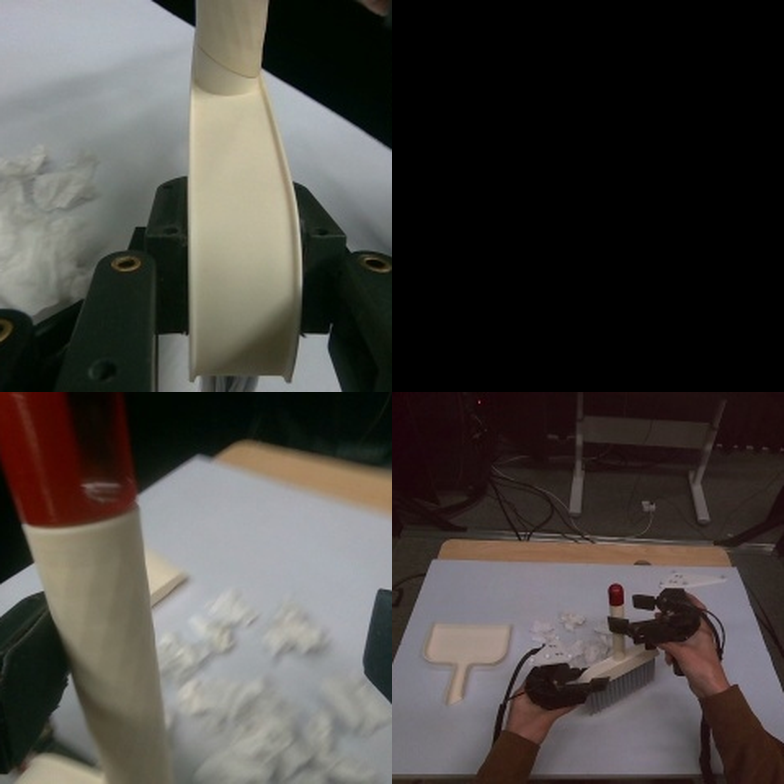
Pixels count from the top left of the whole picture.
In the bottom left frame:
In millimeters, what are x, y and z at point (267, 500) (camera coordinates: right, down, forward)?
(93, -115, 469)

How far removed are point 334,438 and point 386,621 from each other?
1.62 m

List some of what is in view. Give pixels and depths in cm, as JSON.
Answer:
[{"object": "handle", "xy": [100, 637], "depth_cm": 7.2}]

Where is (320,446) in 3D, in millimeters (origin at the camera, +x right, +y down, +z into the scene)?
(532, -603, 1528)

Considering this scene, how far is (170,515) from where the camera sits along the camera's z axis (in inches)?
19.99

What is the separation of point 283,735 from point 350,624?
116 mm

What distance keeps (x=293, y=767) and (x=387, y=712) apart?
78 mm

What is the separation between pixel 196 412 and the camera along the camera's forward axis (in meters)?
1.18

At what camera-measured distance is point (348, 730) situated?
250mm

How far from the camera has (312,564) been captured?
14.51 inches

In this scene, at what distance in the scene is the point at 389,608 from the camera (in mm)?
84

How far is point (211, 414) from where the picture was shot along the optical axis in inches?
49.81

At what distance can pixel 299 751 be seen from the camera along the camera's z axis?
24.4 centimetres

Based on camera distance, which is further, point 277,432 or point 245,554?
point 277,432

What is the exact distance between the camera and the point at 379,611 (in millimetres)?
87

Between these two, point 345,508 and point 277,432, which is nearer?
point 345,508

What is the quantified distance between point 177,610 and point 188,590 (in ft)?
0.09

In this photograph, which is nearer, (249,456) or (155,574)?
(155,574)
